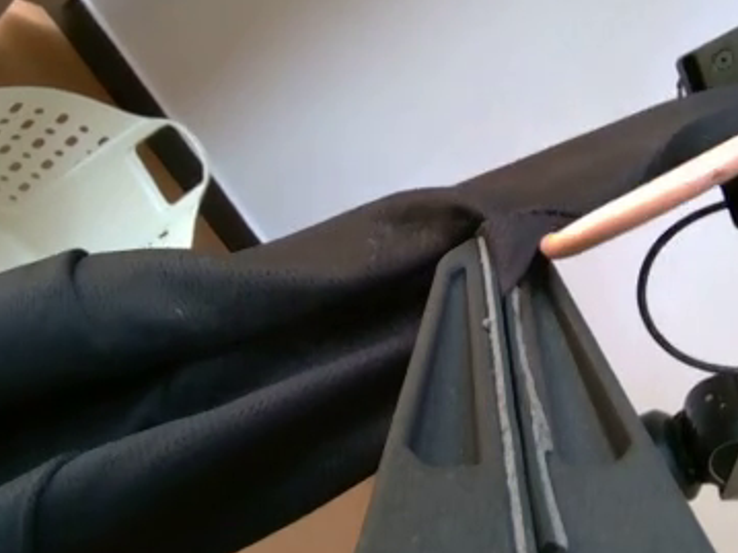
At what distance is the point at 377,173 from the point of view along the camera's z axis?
143.6cm

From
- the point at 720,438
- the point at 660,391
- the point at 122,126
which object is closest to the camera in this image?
the point at 720,438

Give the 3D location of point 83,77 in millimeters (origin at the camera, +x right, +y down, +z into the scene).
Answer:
(-620, -438, 1553)

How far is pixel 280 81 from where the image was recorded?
1.430 m

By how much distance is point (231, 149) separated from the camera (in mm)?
1551

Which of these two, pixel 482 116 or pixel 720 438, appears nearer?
pixel 720 438

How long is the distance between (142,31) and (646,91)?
1.057 m

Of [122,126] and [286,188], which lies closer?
[122,126]

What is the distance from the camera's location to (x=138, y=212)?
116.4 cm

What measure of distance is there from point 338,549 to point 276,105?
97.4 cm

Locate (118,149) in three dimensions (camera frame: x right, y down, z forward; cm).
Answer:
(-40.2, -20.6, 114.1)

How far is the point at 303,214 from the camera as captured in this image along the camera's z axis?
1548mm

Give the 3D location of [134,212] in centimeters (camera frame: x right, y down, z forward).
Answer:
(-38.5, -10.6, 116.7)

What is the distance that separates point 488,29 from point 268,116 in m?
0.512

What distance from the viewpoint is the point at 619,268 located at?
4.365ft

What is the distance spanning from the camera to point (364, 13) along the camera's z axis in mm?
1301

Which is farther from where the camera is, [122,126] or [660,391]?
[660,391]

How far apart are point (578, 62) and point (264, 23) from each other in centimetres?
63.4

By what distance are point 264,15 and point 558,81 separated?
603 millimetres

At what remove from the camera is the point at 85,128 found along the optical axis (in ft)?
3.662

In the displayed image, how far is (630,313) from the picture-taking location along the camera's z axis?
1349mm

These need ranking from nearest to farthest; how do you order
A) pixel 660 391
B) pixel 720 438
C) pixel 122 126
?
pixel 720 438
pixel 122 126
pixel 660 391

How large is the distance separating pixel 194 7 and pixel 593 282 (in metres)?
1.000
